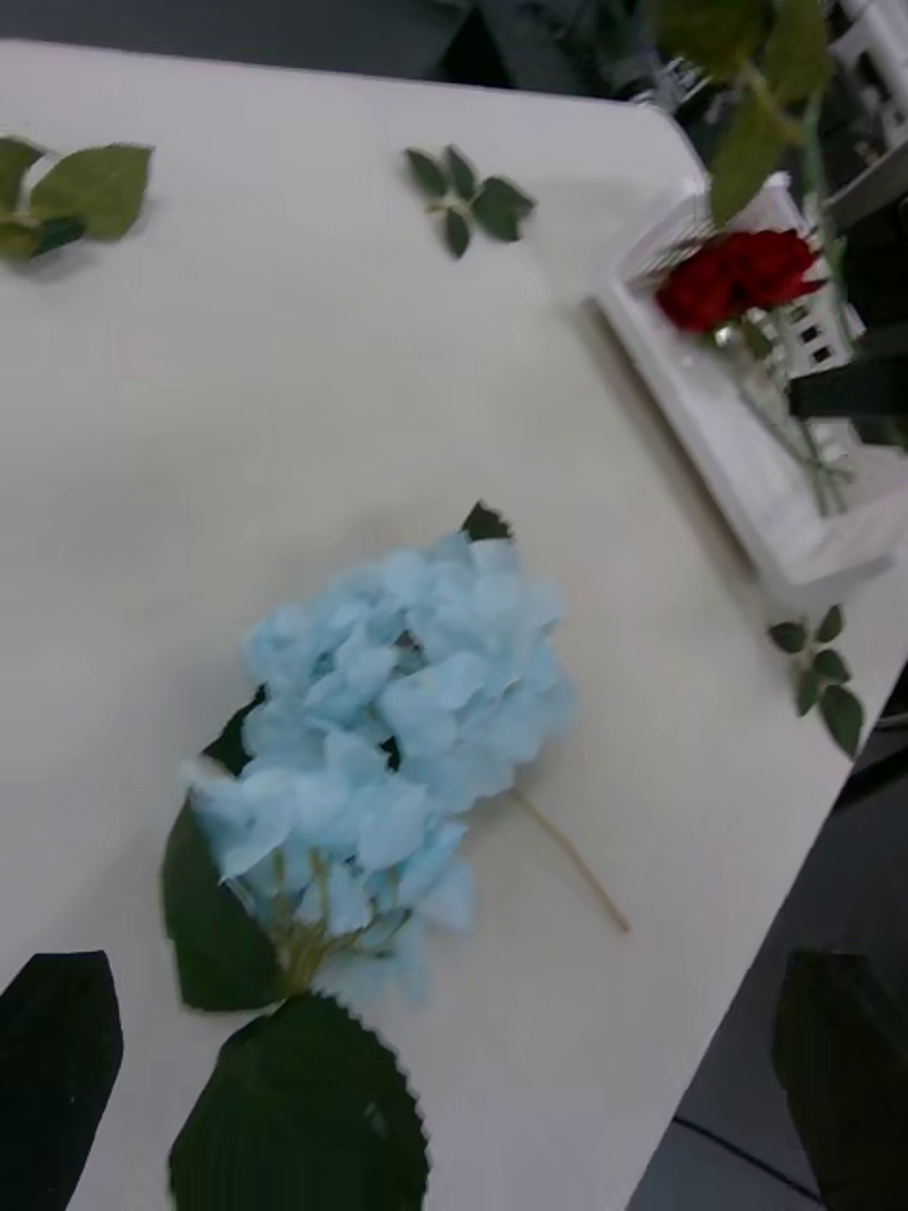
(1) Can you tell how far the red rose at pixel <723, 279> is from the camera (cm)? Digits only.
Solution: 69.5
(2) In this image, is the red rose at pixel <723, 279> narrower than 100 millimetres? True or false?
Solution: True
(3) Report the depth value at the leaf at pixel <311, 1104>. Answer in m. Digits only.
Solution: 0.228
